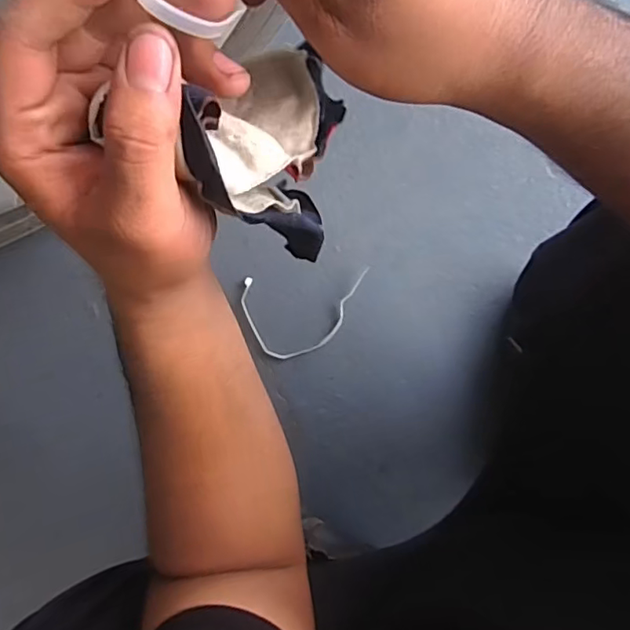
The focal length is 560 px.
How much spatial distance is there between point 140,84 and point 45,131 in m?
0.04

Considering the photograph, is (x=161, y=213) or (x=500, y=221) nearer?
(x=161, y=213)

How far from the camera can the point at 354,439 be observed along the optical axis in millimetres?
733

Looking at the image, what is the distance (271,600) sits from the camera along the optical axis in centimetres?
32.3

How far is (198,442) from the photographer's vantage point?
0.29 metres

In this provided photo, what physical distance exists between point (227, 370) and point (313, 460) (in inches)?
18.46

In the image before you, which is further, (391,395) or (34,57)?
(391,395)

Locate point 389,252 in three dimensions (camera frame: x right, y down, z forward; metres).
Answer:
(0.093, -0.078, 0.704)

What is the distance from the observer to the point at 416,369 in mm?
729

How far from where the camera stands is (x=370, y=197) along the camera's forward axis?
69.0cm

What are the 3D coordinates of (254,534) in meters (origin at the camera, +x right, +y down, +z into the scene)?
(-0.037, 0.135, 0.340)

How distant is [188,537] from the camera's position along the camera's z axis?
323 mm

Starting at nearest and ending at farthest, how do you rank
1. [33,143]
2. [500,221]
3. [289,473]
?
[33,143], [289,473], [500,221]

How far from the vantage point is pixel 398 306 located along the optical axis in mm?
717

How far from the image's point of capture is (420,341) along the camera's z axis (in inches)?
28.50

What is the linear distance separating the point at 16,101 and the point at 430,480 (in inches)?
26.65

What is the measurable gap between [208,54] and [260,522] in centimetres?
26.2

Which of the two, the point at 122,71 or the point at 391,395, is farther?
the point at 391,395

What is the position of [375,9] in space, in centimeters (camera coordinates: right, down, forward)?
(1.9, -9.6, 17.7)

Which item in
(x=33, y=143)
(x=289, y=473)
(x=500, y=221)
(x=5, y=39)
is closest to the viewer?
(x=5, y=39)

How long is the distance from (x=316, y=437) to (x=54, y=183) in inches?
22.79

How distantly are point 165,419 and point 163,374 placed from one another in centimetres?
3.0

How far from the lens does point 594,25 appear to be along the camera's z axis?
0.20m
